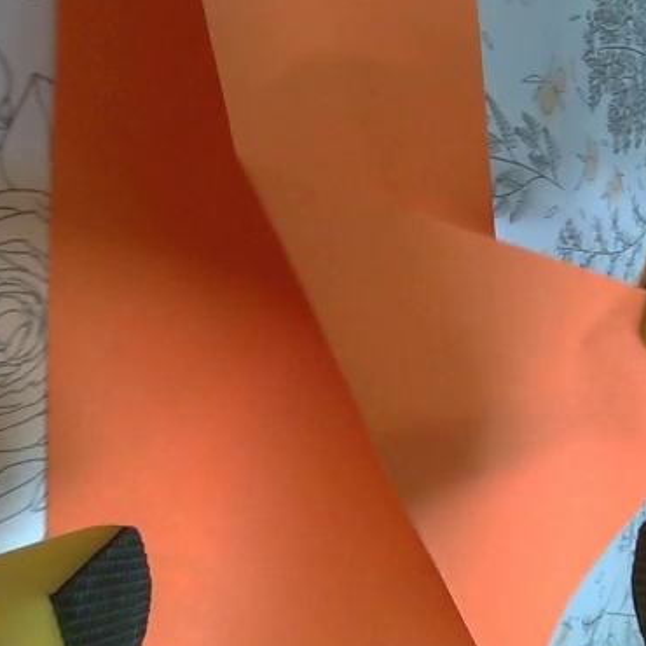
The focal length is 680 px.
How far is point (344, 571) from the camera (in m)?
0.157
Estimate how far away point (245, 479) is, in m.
0.132
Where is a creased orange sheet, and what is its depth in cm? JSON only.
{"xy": [236, 384], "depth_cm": 12.7}
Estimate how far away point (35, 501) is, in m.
0.103
